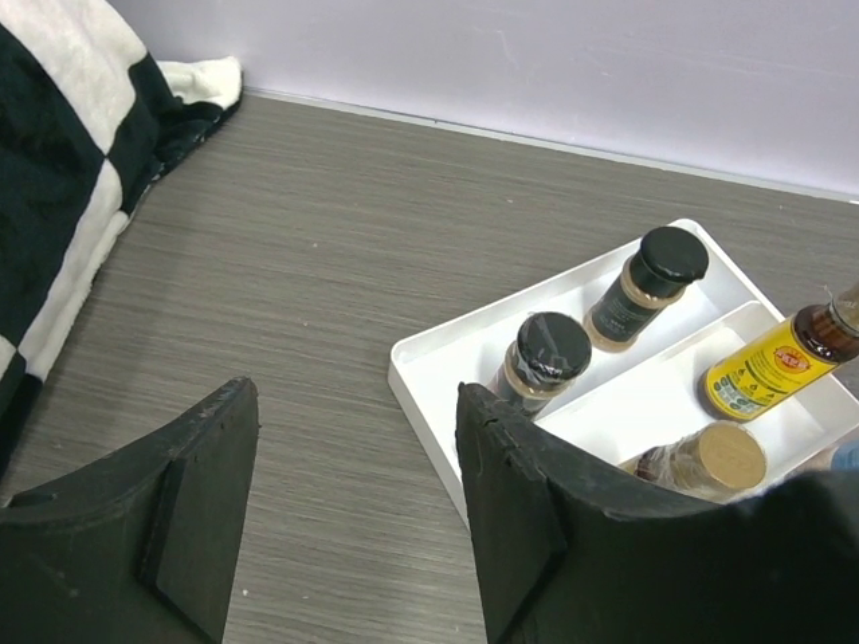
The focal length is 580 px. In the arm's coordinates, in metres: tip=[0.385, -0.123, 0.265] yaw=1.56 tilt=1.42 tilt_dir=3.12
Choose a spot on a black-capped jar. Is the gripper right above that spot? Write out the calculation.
Black-capped jar: pixel (548, 352)
Where the gripper would land: (332, 559)
Error right in the picture ≈ 0.111 m
Error up in the picture ≈ 0.088 m
Picture right, in the arm's axes = (cos(yaw), sin(yaw)) = (cos(1.56), sin(1.56)) = (0.011, 1.000)
Picture up, in the arm's axes = (-sin(yaw), cos(yaw)) = (-1.000, 0.011)
Move = error right × picture right + error up × picture up = 0.111 × (0.011, 1.000) + 0.088 × (-1.000, 0.011) = (-0.087, 0.112) m
Target = tip + move = (0.385, -0.123) + (-0.087, 0.112) = (0.298, -0.011) m
Length of the move = √((-0.087)² + 0.112²) = 0.142 m
Lined up (within 0.02 m)? 0.142 ≥ 0.02, so no
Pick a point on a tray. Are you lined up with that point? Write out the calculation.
Tray: pixel (722, 314)
Where the gripper would land: (332, 559)
Error right in the picture ≈ 0.299 m
Error up in the picture ≈ 0.178 m
Picture right, in the arm's axes = (cos(yaw), sin(yaw)) = (cos(1.56), sin(1.56)) = (0.011, 1.000)
Picture up, in the arm's axes = (-sin(yaw), cos(yaw)) = (-1.000, 0.011)
Move = error right × picture right + error up × picture up = 0.299 × (0.011, 1.000) + 0.178 × (-1.000, 0.011) = (-0.175, 0.301) m
Target = tip + move = (0.385, -0.123) + (-0.175, 0.301) = (0.210, 0.178) m
Length of the move = √((-0.175)² + 0.301²) = 0.348 m
Lined up (within 0.02 m)? 0.348 ≥ 0.02, so no
